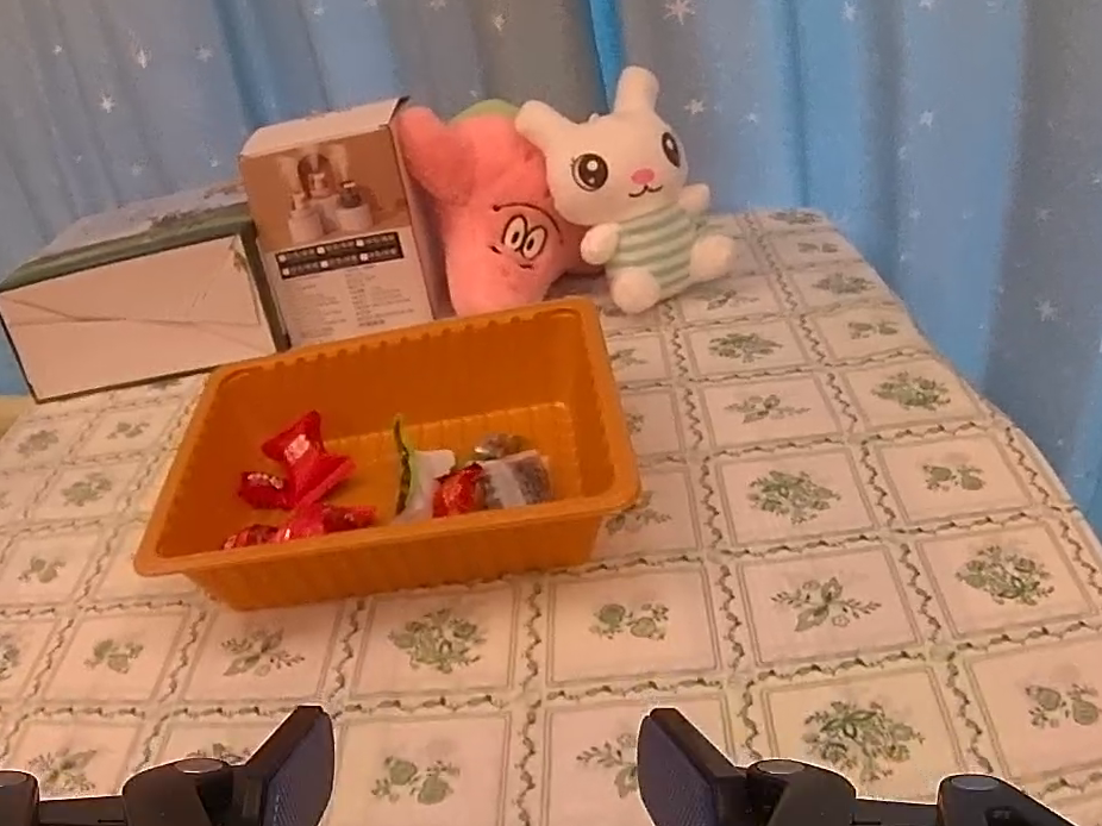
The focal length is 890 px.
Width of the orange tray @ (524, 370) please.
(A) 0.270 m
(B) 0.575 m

(A)

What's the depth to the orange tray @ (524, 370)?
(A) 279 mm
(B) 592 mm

(B)

